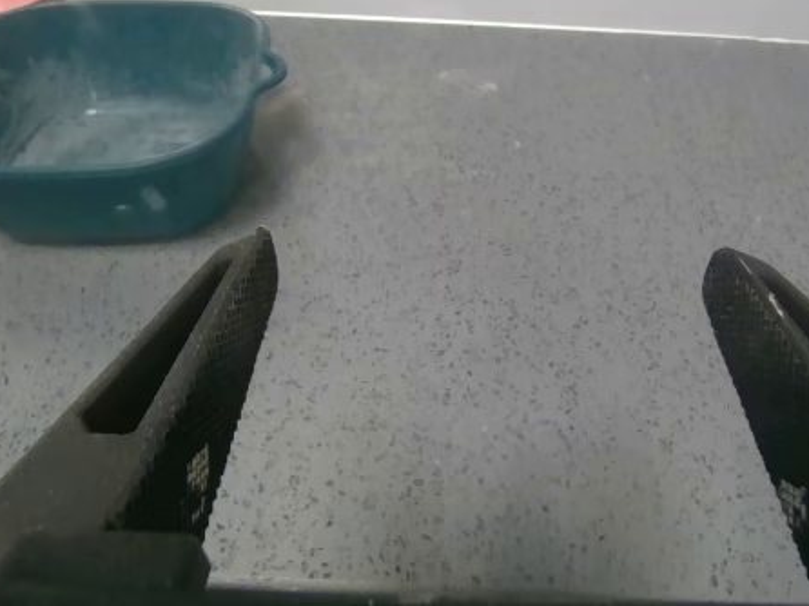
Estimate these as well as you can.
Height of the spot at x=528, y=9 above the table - 2.0cm.
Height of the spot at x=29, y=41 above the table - 6.8cm.
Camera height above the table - 24.8cm.
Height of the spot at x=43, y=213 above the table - 3.7cm.
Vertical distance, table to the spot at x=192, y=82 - 3.1cm.
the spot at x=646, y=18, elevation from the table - 1.7cm.
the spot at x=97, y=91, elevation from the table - 2.7cm.
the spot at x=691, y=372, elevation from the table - 0.0cm.
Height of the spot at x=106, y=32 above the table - 6.5cm.
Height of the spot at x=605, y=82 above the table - 0.0cm.
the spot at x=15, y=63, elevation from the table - 5.9cm.
